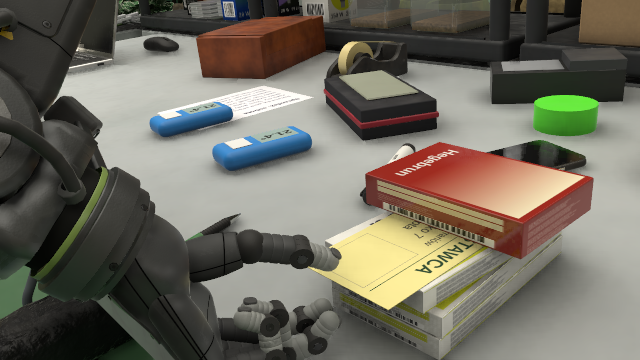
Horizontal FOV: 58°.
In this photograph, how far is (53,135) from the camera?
25.0cm

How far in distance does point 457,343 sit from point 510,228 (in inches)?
3.06

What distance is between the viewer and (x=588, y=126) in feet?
2.206

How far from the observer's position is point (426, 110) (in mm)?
726

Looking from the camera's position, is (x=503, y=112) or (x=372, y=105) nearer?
(x=372, y=105)

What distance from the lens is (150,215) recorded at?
0.269 m

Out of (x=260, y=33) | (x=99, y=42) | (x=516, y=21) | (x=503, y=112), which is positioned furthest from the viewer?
(x=99, y=42)

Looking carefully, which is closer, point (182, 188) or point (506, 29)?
point (182, 188)

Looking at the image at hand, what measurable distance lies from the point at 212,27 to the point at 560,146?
1.286 m

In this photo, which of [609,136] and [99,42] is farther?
[99,42]

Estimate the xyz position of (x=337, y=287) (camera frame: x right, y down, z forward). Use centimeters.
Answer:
(1.2, 7.3, 39.2)

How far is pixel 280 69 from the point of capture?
1151 mm

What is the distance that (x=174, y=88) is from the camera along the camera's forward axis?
110.1 centimetres

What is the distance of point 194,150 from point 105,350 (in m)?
1.030

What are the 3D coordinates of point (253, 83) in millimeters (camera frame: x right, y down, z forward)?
(-125, -181, 1080)

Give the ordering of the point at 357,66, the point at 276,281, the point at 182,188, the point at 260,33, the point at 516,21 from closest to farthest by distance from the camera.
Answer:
the point at 276,281
the point at 182,188
the point at 357,66
the point at 260,33
the point at 516,21

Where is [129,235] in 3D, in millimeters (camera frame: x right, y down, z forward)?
(-84, 24, 254)

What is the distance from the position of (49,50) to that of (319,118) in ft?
1.913

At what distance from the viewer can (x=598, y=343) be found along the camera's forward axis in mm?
346

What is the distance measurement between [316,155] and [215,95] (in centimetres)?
39.4

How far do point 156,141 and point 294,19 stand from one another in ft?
1.838

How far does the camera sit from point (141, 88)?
3.699ft

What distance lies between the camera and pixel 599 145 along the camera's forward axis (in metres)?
0.639
